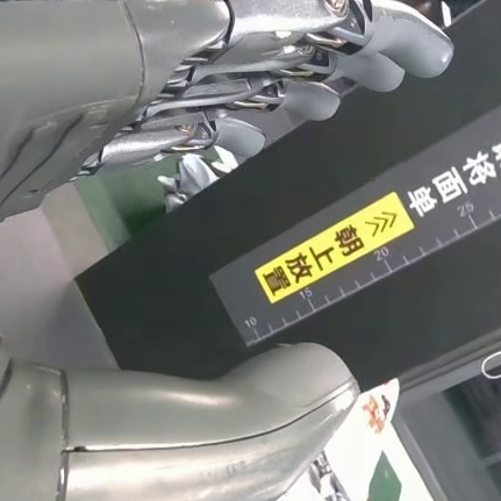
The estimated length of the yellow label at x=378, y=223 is 97 millimetres.
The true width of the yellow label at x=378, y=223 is 23 millimetres.
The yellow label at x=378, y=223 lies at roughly 279 millimetres from the camera.
